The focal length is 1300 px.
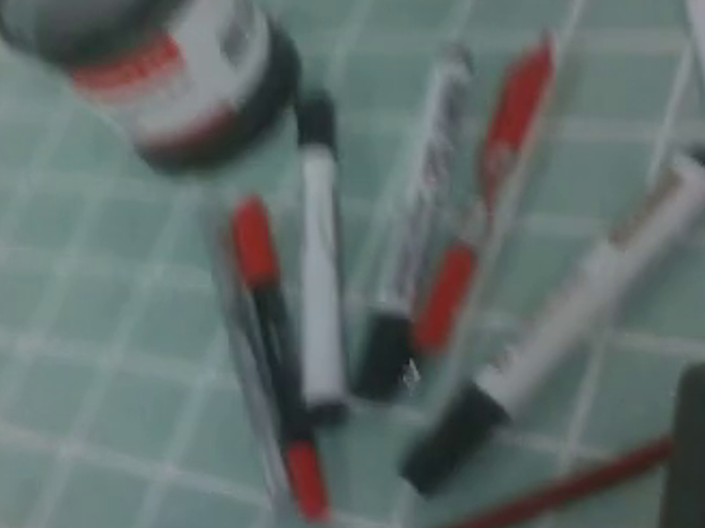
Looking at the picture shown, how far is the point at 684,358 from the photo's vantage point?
0.41m

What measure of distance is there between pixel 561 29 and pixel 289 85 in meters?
0.12

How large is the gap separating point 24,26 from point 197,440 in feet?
0.57

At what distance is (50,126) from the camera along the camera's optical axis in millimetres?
619

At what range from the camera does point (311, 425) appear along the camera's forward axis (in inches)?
17.98

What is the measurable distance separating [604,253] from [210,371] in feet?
0.52

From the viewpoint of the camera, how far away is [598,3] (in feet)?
1.66

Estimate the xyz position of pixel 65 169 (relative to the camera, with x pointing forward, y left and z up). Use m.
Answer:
(0.598, 0.133, 0.044)

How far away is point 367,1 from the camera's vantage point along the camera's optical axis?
56.5 cm

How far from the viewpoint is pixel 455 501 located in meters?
0.42

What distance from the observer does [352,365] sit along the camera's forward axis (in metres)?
0.47

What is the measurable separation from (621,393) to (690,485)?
302 millimetres

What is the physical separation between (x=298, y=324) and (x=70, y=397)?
0.11 meters

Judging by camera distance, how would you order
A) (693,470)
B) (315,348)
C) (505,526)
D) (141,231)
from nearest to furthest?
(693,470) → (505,526) → (315,348) → (141,231)

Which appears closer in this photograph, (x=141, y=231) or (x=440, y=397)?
(x=440, y=397)

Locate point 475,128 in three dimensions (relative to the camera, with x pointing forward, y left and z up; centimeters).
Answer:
(49.9, -4.7, 5.2)

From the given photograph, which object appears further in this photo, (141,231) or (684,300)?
(141,231)

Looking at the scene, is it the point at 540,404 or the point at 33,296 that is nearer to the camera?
the point at 540,404

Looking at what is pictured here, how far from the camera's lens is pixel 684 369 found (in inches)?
16.29

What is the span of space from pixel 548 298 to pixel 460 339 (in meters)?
0.03

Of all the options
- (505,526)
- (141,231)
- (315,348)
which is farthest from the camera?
(141,231)

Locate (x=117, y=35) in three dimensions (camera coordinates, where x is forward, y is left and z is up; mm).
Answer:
(481, 88, 86)

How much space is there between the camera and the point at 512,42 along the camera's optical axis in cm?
51.5
